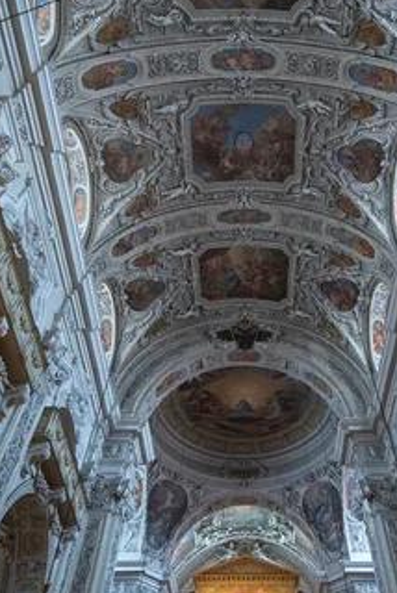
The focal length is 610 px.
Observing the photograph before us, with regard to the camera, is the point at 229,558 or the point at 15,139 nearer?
the point at 15,139

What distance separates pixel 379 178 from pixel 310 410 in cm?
1361

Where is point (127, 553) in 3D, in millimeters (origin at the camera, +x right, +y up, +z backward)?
(-2429, -8860, -22327)

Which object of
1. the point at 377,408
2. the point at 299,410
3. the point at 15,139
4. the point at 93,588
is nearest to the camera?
the point at 15,139

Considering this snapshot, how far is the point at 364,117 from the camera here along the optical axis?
12.7m

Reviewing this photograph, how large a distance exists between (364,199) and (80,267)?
6739mm

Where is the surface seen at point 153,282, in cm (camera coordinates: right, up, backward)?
(-128, 44, -1770)

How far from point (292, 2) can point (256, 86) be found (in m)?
2.04

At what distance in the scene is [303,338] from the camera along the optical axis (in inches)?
758

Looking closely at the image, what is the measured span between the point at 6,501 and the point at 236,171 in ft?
29.2

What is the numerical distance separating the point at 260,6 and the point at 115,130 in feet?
13.3

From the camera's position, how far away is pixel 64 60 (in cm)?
1101

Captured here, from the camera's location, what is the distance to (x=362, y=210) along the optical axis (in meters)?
14.3

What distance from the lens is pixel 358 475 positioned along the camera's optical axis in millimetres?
16417

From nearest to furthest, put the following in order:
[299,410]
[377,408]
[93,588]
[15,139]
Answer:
[15,139]
[93,588]
[377,408]
[299,410]

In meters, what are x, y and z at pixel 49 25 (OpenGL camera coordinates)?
(-2.60, 4.76, -10.54)

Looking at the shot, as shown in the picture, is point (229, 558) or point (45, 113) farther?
point (229, 558)

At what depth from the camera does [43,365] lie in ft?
37.6

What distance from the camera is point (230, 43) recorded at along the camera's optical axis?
38.5 feet

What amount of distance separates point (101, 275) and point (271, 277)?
17.7 feet

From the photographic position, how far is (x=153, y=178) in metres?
14.5

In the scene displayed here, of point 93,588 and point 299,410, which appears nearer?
point 93,588

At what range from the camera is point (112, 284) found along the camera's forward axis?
17.0m
